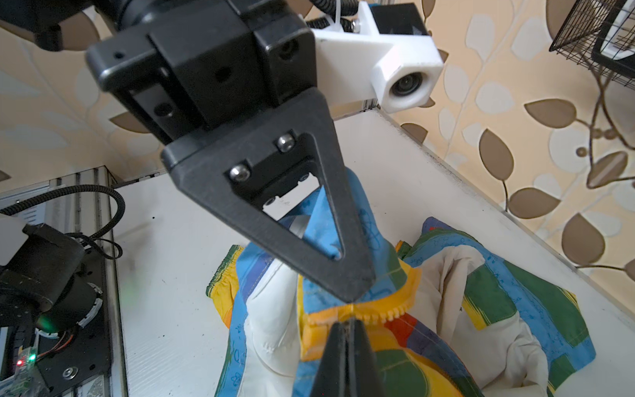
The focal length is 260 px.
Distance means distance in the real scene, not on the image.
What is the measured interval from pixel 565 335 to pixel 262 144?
0.51 m

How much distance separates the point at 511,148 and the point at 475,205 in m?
0.14

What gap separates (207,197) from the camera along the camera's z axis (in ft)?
0.35

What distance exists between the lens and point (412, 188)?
0.59m

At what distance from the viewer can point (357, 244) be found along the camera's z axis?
0.11m

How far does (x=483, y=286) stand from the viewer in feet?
1.20

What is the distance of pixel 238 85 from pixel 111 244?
517 mm

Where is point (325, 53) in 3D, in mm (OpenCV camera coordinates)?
(5, -73, 136)

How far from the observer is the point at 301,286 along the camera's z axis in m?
0.11

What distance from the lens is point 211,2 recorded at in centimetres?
9.8

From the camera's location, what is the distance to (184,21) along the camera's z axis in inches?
3.73

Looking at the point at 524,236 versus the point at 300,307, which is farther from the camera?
the point at 524,236

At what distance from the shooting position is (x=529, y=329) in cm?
34.2

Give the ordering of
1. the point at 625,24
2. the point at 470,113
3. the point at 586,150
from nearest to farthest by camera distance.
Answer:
the point at 625,24, the point at 586,150, the point at 470,113

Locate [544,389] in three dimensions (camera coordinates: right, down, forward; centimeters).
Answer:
(27.8, 22.0, 29.6)

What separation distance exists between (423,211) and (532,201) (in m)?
0.23

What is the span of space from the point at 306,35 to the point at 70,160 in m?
0.70

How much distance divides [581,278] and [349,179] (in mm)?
608

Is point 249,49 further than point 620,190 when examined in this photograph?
No

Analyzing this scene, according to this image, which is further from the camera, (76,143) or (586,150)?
(76,143)

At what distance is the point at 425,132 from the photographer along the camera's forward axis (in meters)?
0.70

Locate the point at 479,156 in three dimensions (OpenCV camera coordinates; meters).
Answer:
(0.392, -0.095, 0.583)

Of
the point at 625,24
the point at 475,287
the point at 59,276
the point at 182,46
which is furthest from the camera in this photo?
the point at 475,287
